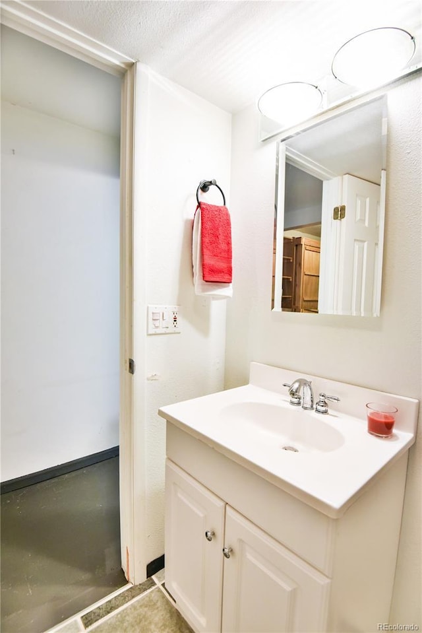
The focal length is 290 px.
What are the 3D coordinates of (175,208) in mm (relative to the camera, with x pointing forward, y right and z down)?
(1319, -161, -485)

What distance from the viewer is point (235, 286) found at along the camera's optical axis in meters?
1.49

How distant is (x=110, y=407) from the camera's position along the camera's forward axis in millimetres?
2252

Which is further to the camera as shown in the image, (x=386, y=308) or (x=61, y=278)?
(x=61, y=278)

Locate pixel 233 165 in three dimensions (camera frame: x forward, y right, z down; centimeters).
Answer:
(151, 11, -77)

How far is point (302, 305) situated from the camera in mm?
1215

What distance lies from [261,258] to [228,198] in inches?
16.1

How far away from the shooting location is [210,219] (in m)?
1.31

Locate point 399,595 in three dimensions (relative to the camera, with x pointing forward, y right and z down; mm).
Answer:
(938, 600, 888)

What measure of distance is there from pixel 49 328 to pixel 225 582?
5.57ft

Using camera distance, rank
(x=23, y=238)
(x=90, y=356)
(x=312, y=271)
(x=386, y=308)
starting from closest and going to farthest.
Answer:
(x=386, y=308) → (x=312, y=271) → (x=23, y=238) → (x=90, y=356)

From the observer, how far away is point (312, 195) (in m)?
1.19

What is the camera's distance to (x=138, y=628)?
3.52 ft

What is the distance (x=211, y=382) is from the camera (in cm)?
153

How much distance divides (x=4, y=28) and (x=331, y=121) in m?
1.29

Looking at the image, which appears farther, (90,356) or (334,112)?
(90,356)

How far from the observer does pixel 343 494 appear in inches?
24.2

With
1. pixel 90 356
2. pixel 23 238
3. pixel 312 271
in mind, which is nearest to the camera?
pixel 312 271

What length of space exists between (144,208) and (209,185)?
13.7 inches

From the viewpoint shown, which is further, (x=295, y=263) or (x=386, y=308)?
(x=295, y=263)

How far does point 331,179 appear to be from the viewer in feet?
3.70

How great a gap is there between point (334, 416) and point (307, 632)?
1.84 feet

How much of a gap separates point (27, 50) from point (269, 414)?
1801mm
